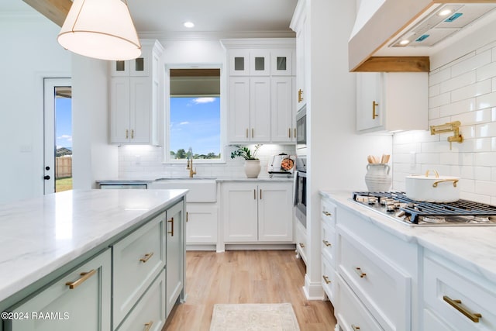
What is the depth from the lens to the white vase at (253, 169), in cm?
374.3
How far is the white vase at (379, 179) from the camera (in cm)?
187.9
